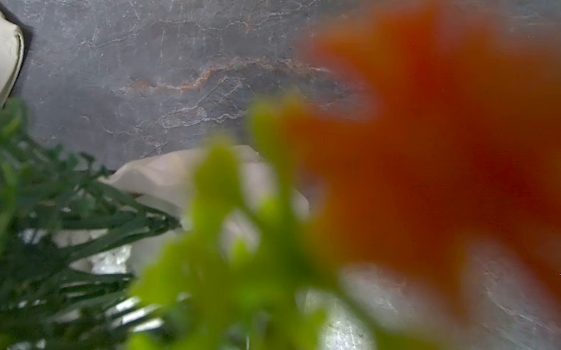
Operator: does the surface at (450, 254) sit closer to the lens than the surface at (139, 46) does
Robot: Yes.
